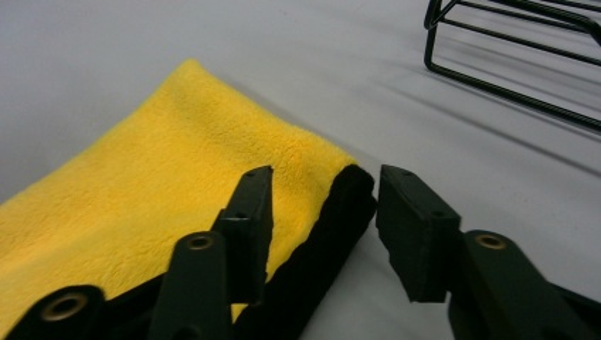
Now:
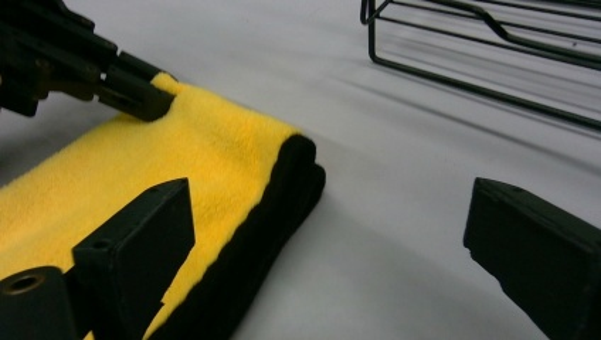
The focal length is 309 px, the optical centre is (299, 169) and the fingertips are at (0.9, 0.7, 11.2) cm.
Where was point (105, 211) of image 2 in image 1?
[127, 234]
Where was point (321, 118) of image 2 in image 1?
[366, 132]
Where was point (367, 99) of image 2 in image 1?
[420, 113]
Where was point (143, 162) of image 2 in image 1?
[171, 179]
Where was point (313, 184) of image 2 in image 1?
[361, 229]
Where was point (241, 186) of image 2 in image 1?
[284, 216]
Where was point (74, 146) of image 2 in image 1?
[92, 150]
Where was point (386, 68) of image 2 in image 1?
[443, 78]
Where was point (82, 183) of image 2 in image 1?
[101, 195]
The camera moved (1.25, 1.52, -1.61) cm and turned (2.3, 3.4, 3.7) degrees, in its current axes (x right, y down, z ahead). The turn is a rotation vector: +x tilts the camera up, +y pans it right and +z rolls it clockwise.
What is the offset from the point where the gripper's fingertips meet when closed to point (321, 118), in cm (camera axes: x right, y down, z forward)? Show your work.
Same point in image 1: (366, 132)
Lens distortion: small
With the camera's turn undone = (366, 132) rotated by (-2.3, -3.4, -3.7) degrees = (345, 141)
Shift in x = 345 - 321 = 24 px
Pixels from centre = 345 - 299 = 46 px
Depth = (focal length · move right - pixels from centre · move ahead) / shift = (309 · 1.25 - 46 · (-1.61)) / 24 = (386.25 - (-74.06)) / 24 = 460.31 / 24 = 19.2 cm
Right of the camera = (x - centre x) · depth / focal length = (321 - 299) · 19.2 / 309 = 1.4 cm
Down from the camera = (y - centre y) · depth / focal length = (118 - 169) · 19.2 / 309 = -3.2 cm
From the fingertips = (right, down, depth) - fingertips = (1.4, -3.2, 19.2) - (0.9, 0.7, 11.2) = (0.5, -3.9, 8.0) cm
Between the fingers? no
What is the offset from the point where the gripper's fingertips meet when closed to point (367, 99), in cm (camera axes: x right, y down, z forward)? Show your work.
Same point in image 1: (420, 113)
Lens distortion: small
With the camera's turn undone = (420, 113) rotated by (-2.3, -3.4, -3.7) degrees = (395, 120)
Shift in x = 395 - 367 = 28 px
Pixels from centre = 395 - 299 = 96 px
Depth = (focal length · move right - pixels from centre · move ahead) / shift = (309 · 1.25 - 96 · (-1.61)) / 28 = (386.25 - (-154.56)) / 28 = 540.81 / 28 = 19.3 cm
Right of the camera = (x - centre x) · depth / focal length = (367 - 299) · 19.3 / 309 = 4.2 cm
Down from the camera = (y - centre y) · depth / focal length = (99 - 169) · 19.3 / 309 = -4.4 cm
From the fingertips = (right, down, depth) - fingertips = (4.2, -4.4, 19.3) - (0.9, 0.7, 11.2) = (3.3, -5.1, 8.1) cm
Between the fingers? no
